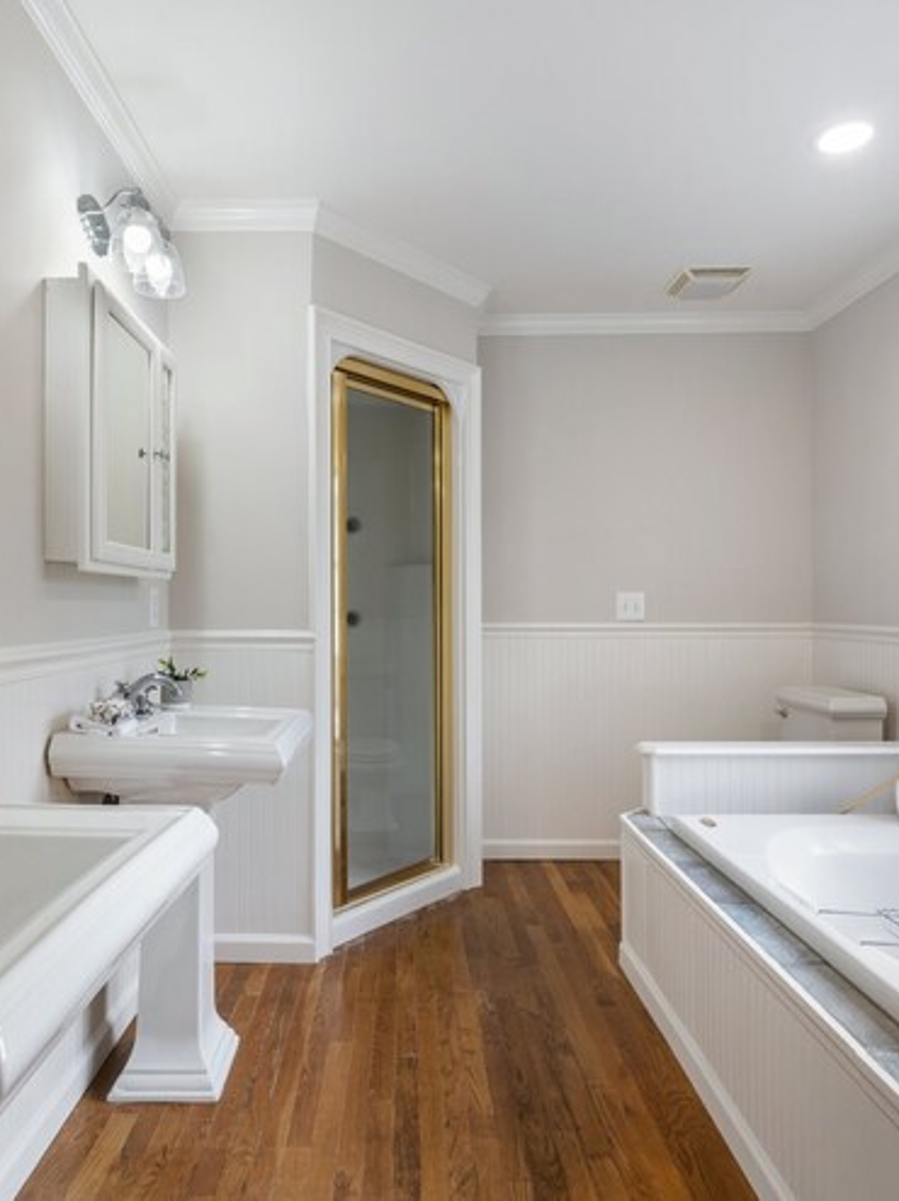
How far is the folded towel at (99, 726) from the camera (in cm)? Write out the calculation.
Edge pixels: (67, 724), (139, 727)
Physical size ≈ 16.5 cm
Size in pixels = √((139 − 67)² + (727 − 724)²) = 72 px
Focal length ≈ 850 px
Depth = focal length × physical size ÷ size in pixels = 850 × 16.5 ÷ 72 = 194.8 cm
